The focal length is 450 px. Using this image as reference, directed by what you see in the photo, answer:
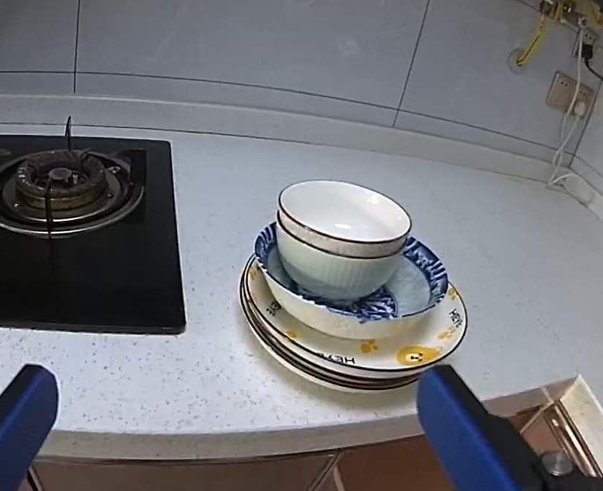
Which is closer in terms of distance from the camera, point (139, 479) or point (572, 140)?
point (139, 479)

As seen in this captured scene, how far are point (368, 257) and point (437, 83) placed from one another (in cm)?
63.0

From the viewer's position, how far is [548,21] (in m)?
0.811

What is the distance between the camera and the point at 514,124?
0.951 meters

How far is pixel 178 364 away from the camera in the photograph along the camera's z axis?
352mm

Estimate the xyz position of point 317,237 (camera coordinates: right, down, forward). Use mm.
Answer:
(12, -6, 349)

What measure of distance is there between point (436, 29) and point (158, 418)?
79.9 cm

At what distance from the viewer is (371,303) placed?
0.405 metres

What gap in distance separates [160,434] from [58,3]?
0.646 metres

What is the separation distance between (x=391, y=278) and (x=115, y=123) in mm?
535

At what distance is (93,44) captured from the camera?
24.51 inches

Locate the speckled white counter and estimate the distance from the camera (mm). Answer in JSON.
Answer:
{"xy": [503, 257], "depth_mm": 651}

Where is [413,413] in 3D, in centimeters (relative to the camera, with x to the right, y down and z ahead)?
(10.2, 14.6, 37.2)

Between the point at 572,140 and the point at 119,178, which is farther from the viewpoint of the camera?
the point at 572,140

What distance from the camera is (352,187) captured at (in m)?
0.428

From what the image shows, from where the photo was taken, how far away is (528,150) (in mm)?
1010

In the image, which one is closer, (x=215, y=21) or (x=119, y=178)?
(x=119, y=178)

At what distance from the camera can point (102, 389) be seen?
310 millimetres
